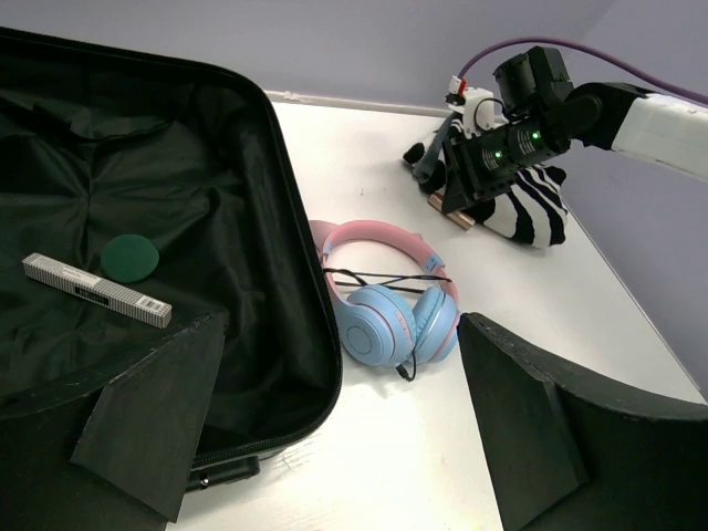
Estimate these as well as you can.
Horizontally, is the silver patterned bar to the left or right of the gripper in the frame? Left.
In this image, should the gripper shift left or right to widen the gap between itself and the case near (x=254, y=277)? Right.
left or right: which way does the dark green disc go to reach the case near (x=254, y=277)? Right.
